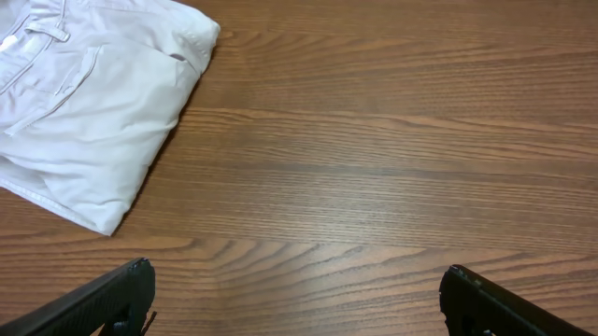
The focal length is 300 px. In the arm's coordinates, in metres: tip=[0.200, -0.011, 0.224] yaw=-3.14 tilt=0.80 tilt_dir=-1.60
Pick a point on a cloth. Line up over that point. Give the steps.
Cloth: at (105, 59)
Going straight down, the gripper lands at: (290, 277)
Error right in the picture ≈ -0.217 m
Error up in the picture ≈ 0.229 m
Picture right, in the arm's axes = (cos(yaw), sin(yaw)) = (cos(-3.14), sin(-3.14)) = (-1.000, -0.002)
Picture up, in the arm's axes = (-sin(yaw), cos(yaw)) = (0.002, -1.000)
Move = error right × picture right + error up × picture up = -0.217 × (-1.000, -0.002) + 0.229 × (0.002, -1.000) = (0.217, -0.229) m
New position = tip + move = (0.200, -0.011) + (0.217, -0.229) = (0.417, -0.240) m
Distance to move = √(0.217² + (-0.229)²) = 0.315 m
Lined up already (within 0.02 m)? 0.315 ≥ 0.02, so no
